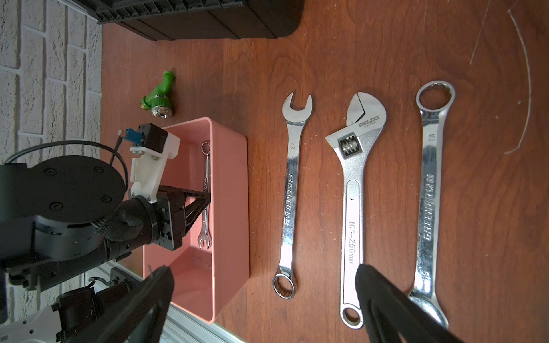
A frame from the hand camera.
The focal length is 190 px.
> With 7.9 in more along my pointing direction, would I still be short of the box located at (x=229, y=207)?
no
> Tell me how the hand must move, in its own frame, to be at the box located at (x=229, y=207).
left by 5.3 cm, then down by 6.6 cm, then forward by 14.2 cm
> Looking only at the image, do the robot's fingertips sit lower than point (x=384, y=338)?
no
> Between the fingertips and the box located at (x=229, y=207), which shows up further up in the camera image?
the box located at (x=229, y=207)
